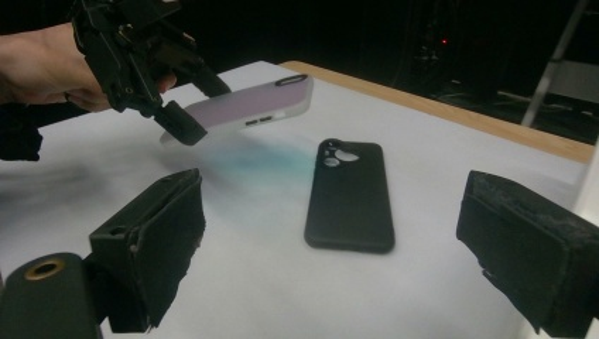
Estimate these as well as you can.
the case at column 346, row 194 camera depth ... 0.30 m
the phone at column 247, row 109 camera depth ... 0.27 m
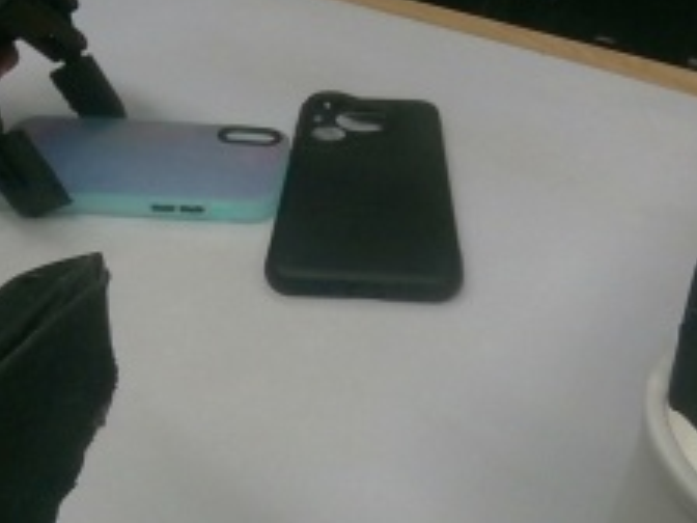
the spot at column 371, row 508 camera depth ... 0.19 m
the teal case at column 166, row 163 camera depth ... 0.32 m
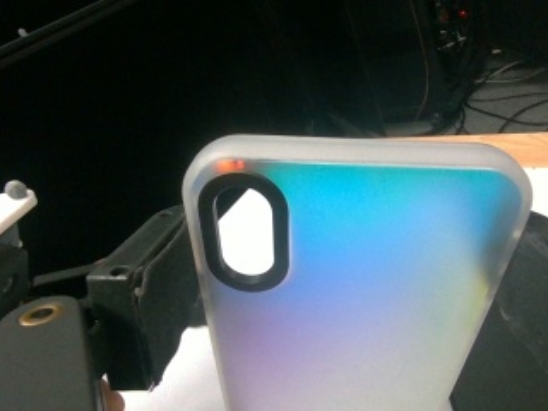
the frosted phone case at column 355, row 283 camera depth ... 0.08 m
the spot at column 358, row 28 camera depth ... 1.37 m
